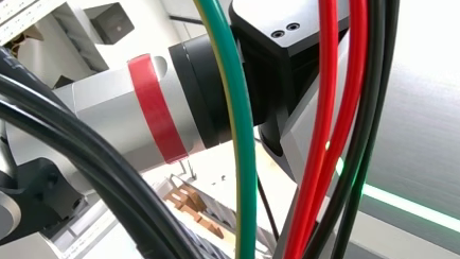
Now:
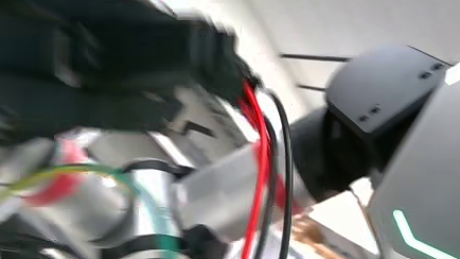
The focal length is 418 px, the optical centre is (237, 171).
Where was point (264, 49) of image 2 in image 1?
[152, 6]
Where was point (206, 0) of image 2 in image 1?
out of view
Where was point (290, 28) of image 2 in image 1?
out of view
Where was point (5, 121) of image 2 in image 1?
out of view
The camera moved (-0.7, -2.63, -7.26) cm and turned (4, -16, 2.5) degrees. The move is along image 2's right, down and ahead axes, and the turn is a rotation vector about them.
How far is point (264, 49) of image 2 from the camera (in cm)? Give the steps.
In image 1: (152, 6)
Lens distortion: small
Without the rotation = (152, 6) rotated by (-4, 16, -2.5) degrees = (264, 43)
Disparity in y = 43 - 49 = -6 px, too small to triangulate
Estimated depth ≈ 332.2 cm
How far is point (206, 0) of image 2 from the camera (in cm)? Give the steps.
In image 1: out of view, so can't triangulate
Estimated depth ≈ 291.5 cm
